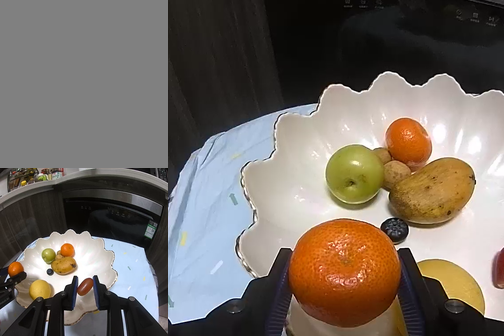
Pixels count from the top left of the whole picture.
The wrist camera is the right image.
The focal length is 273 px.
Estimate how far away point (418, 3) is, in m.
0.358
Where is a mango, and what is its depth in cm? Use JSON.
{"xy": [431, 189], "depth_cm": 20.1}
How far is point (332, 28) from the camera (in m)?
0.440
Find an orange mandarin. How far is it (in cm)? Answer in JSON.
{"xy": [344, 272], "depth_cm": 9.0}
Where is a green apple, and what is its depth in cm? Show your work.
Location: (354, 173)
Endpoints: (354, 144), (354, 204)
Size in pixels = 204 - 144 = 60 px
Physical size ≈ 4.8 cm
Distance from the camera = focal length * physical size / size in pixels = 273 * 4.8 / 60 = 21.8 cm
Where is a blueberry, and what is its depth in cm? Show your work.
Location: (394, 229)
Endpoints: (386, 220), (405, 238)
Size in pixels = sqrt((405 - 386)^2 + (238 - 220)^2) = 26 px
Physical size ≈ 2.1 cm
Distance from the camera = focal length * physical size / size in pixels = 273 * 2.1 / 26 = 22.1 cm
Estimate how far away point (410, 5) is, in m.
0.366
